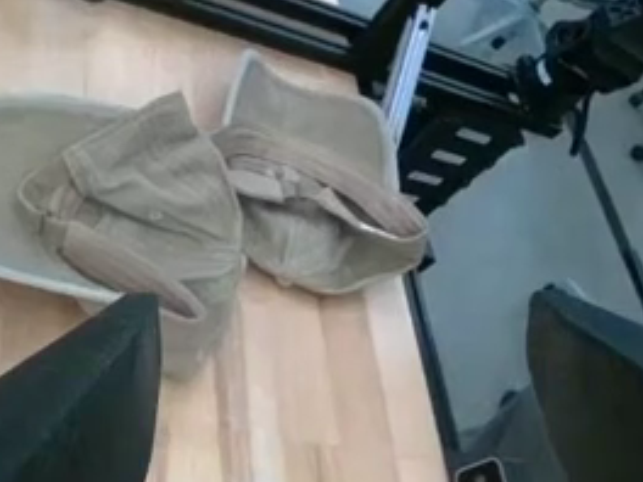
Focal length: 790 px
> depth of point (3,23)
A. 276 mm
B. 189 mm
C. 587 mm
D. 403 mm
C
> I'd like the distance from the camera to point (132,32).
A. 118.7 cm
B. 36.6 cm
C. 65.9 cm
C
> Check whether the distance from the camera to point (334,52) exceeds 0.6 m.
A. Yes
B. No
A
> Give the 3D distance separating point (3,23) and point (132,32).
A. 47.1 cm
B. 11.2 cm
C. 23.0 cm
B
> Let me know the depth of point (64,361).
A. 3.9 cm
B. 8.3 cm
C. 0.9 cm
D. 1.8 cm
B
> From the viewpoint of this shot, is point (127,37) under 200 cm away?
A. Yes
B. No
A
